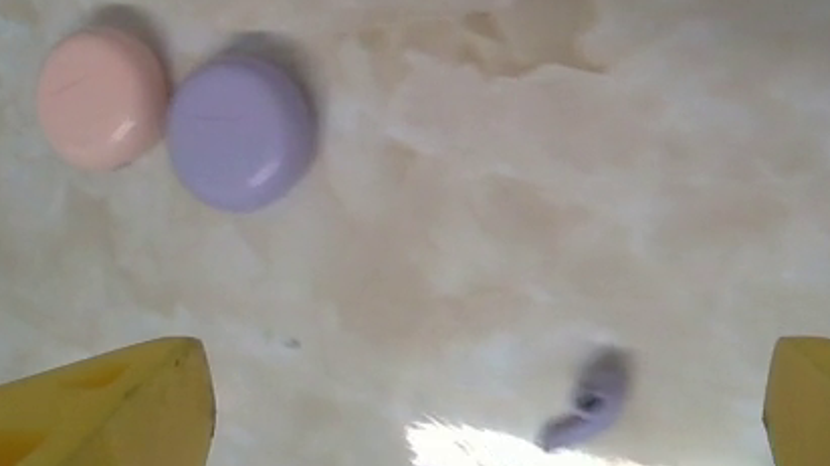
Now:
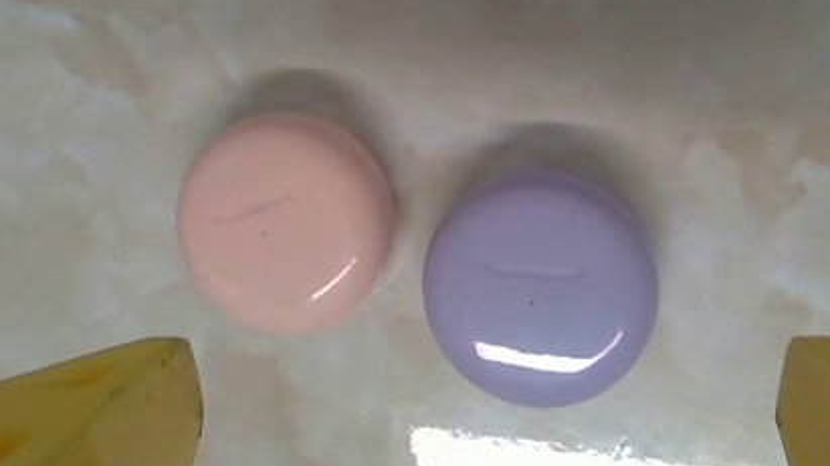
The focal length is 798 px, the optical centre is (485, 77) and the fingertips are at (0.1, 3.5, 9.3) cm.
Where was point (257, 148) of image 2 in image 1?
[74, 46]
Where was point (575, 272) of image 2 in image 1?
[238, 116]
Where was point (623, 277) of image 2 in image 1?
[275, 122]
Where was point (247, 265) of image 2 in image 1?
[66, 121]
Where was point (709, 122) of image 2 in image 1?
[352, 25]
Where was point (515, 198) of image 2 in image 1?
[216, 74]
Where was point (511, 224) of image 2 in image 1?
[210, 89]
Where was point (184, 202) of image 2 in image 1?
[36, 84]
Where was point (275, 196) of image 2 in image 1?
[82, 77]
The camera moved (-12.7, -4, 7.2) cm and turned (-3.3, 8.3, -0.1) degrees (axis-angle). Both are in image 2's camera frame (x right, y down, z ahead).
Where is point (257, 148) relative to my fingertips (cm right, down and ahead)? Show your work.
In image 1: (74, 46)
Lens distortion: small
Without the rotation = (74, 46) rotated by (3.3, -8.3, 0.1) degrees = (-87, -6)
Parallax in x = -87 - 257 = -344 px
Pixels from centre = -87 - 485 = -572 px
Depth = (focal length * move right - pixels from centre * move ahead) / parallax = (798 * (-12.7) - (-572) * 7.2) / (-344) = (-10134.6 - (-4118.4)) / (-344) = -6016.2 / (-344) = 17.5 cm
Right of the camera = (x - centre x) * depth / focal length = (257 - 485) * 17.5 / 798 = -5.0 cm
Down from the camera = (y - centre y) * depth / focal length = (148 - 77) * 17.5 / 798 = 1.6 cm
Offset = (right, down, depth) - fingertips = (-5.0, 1.6, 17.5) - (0.1, 3.5, 9.3) = (-5.1, -1.9, 8.2) cm
Between the fingers? no
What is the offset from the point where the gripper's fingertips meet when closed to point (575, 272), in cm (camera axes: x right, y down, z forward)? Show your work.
In image 1: (238, 116)
Lens distortion: small
Without the rotation = (238, 116) rotated by (3.3, -8.3, 0.1) degrees = (105, 70)
Parallax in x = 105 - 575 = -470 px
Pixels from centre = 105 - 485 = -380 px
Depth = (focal length * move right - pixels from centre * move ahead) / parallax = (798 * (-12.7) - (-380) * 7.2) / (-470) = (-10134.6 - (-2736)) / (-470) = -7398.6 / (-470) = 15.7 cm
Right of the camera = (x - centre x) * depth / focal length = (575 - 485) * 15.7 / 798 = 1.8 cm
Down from the camera = (y - centre y) * depth / focal length = (272 - 77) * 15.7 / 798 = 3.8 cm
Offset = (right, down, depth) - fingertips = (1.8, 3.8, 15.7) - (0.1, 3.5, 9.3) = (1.7, 0.3, 6.4) cm
Between the fingers? no
